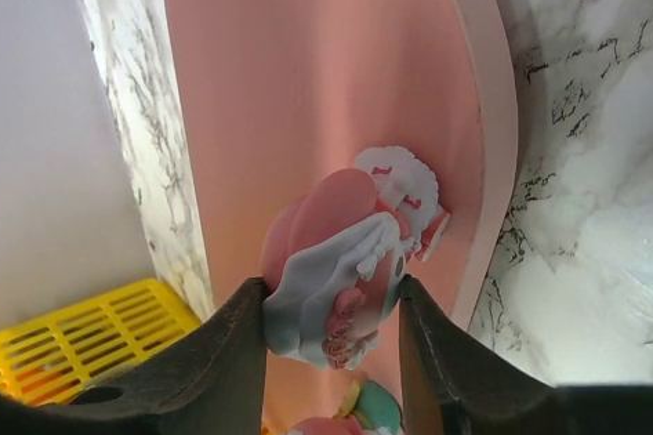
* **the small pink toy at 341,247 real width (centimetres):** 3.5
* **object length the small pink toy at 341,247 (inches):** 2.7
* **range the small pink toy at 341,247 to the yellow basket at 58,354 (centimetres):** 46.5
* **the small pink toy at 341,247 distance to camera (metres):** 0.130
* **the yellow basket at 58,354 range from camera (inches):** 19.3
